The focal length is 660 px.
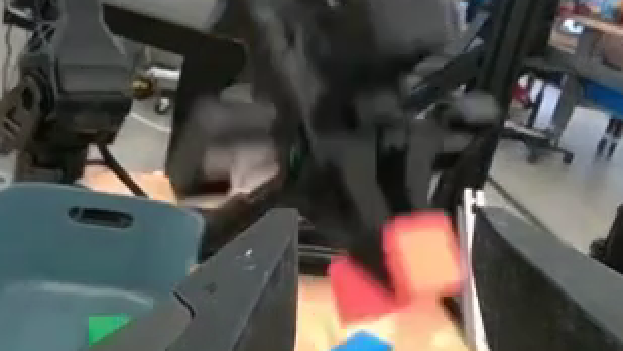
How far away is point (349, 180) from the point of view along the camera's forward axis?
29.7 cm

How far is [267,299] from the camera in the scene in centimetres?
7.9

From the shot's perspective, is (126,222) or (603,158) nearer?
(126,222)

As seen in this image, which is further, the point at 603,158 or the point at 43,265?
the point at 603,158

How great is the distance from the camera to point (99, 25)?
52.0 cm

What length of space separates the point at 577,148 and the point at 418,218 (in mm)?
4357

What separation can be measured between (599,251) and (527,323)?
707mm

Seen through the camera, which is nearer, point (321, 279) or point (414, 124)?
point (414, 124)

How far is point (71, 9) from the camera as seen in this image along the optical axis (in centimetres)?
49.9

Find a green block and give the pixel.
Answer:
(103, 329)

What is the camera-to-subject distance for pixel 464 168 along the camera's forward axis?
0.599 meters

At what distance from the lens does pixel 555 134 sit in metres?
4.121

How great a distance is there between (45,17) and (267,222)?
47.6cm

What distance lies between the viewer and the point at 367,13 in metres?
0.287

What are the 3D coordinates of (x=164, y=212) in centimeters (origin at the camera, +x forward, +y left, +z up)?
(48.9, 10.9, -2.7)

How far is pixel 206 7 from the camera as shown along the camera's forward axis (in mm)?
966

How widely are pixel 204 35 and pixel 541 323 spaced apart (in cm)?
82.8

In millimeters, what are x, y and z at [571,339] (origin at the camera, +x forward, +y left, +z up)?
(72, -29, -18)
